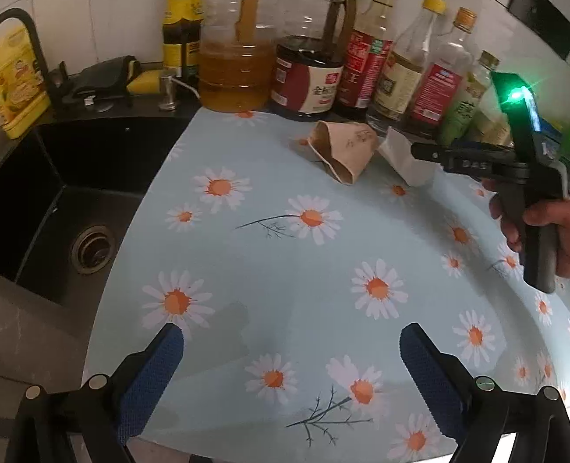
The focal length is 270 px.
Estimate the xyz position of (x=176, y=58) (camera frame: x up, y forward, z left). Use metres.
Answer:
(0.272, 0.334, 0.170)

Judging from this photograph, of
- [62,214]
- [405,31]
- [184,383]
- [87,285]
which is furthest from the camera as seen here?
[62,214]

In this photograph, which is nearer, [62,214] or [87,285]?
[87,285]

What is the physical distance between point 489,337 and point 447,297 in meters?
0.076

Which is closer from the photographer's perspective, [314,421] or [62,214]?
[314,421]

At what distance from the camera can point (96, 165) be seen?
44.2 cm

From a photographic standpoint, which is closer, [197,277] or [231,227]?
[197,277]

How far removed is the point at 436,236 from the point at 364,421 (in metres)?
0.224

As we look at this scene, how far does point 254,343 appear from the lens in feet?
0.662

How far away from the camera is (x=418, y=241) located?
0.927 feet

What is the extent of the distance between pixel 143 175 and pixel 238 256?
33.5 cm

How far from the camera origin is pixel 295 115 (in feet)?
1.222

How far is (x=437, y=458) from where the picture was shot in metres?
0.149

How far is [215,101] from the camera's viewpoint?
1.190 ft

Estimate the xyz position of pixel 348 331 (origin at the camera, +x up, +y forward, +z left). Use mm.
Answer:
(-85, 216, -54)

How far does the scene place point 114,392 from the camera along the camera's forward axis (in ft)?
0.196

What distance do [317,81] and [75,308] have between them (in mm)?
538

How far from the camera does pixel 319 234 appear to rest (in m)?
0.270

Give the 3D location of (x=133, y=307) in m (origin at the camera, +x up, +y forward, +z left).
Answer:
(-0.064, 0.202, 0.132)

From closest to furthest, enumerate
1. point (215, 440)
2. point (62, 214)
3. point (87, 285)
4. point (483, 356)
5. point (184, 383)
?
point (215, 440) < point (184, 383) < point (483, 356) < point (87, 285) < point (62, 214)

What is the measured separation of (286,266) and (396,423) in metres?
0.175

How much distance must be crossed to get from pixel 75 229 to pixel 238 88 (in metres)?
0.429

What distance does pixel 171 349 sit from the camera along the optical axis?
0.313ft
